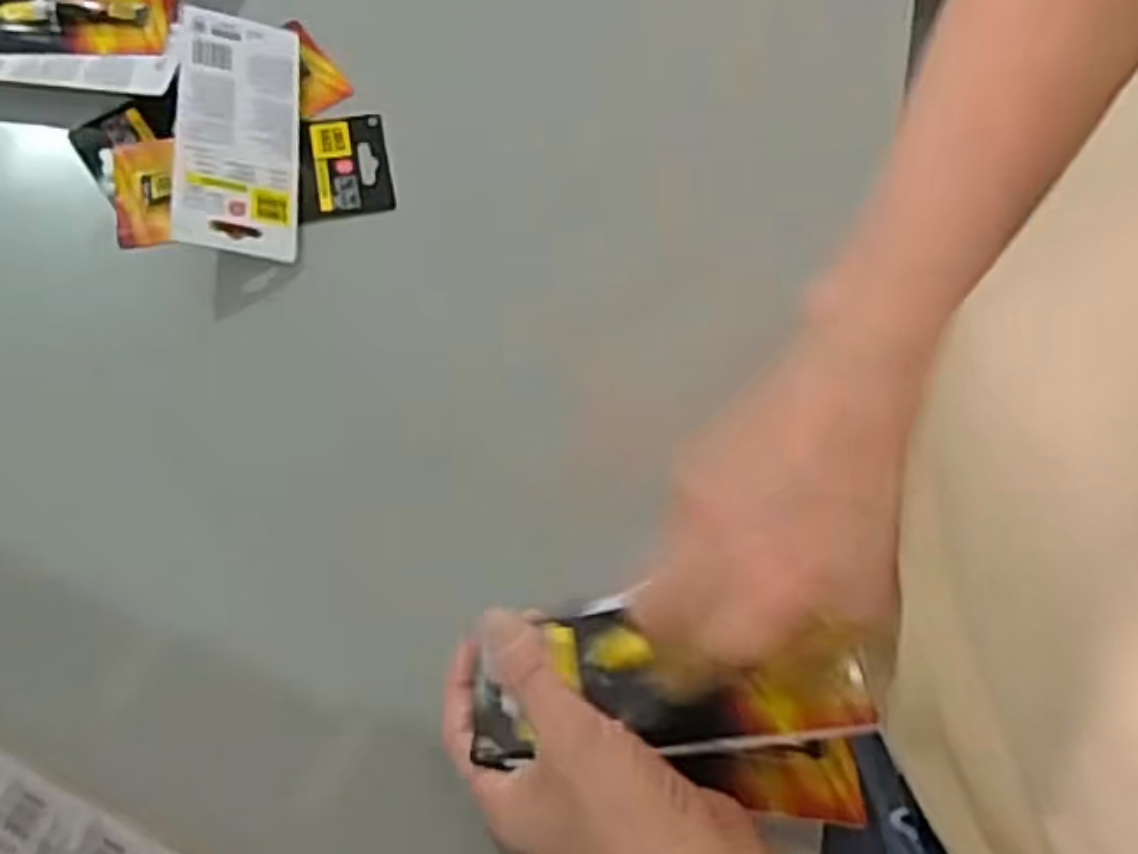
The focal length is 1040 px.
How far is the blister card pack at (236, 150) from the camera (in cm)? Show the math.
Endpoints: (238, 17), (234, 254)
Actual size ≈ 13.5 cm
Size in the image = √((238 - 234)² + (254 - 17)²) = 237 px
Depth = focal length × actual size / size in the image = 1040 × 13.5 / 237 = 59.2 cm
